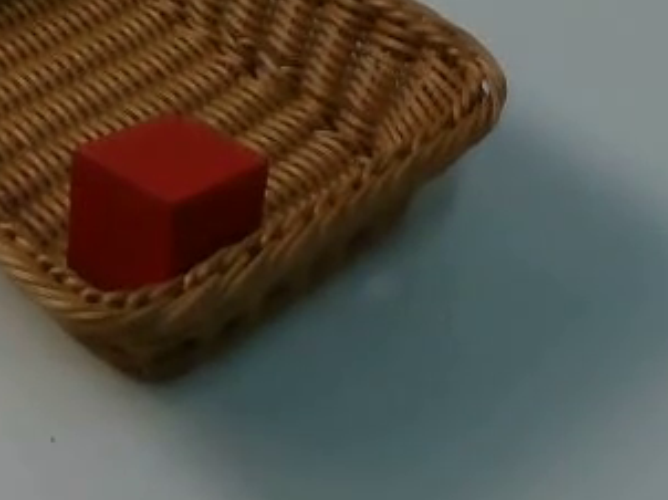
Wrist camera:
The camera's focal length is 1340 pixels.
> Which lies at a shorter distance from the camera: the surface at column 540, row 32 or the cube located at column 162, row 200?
The cube located at column 162, row 200 is closest.
